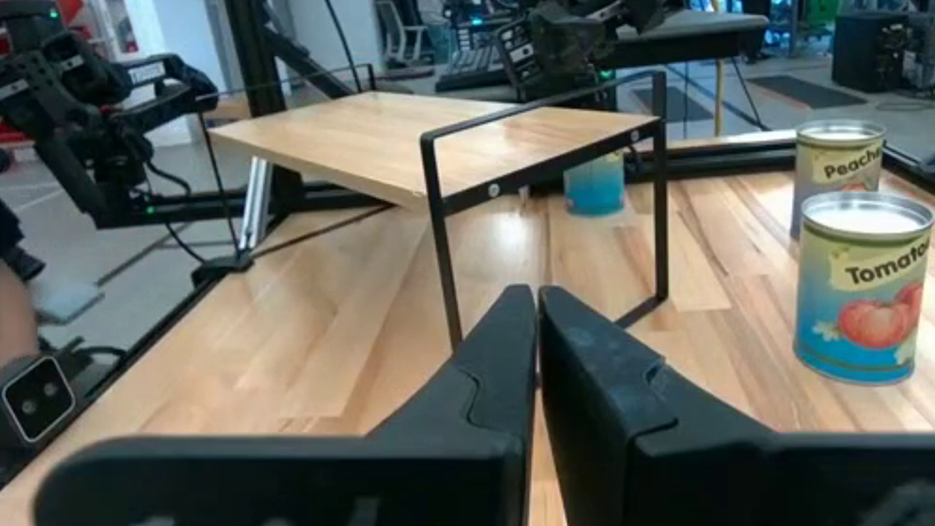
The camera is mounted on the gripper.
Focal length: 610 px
**Question:** side-to-side offset of the can near [866, 228] from fingertips
**Answer:** Right: 20.6 cm.

**Question:** Along the line the hand is pointing, how far ahead of the fingertips does the can near [866, 228] lie?
**Answer:** 22.0 cm.

